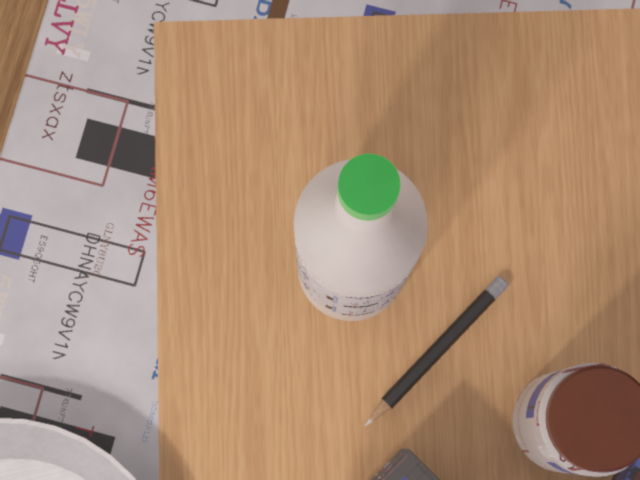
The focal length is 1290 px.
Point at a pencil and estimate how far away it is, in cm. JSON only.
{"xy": [439, 347], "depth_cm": 89.8}
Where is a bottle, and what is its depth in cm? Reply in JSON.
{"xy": [358, 236], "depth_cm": 67.8}
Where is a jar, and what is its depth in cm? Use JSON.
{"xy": [580, 420], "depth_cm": 77.0}
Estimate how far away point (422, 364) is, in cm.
89.6
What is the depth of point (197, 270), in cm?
91.6
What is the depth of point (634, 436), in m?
0.77
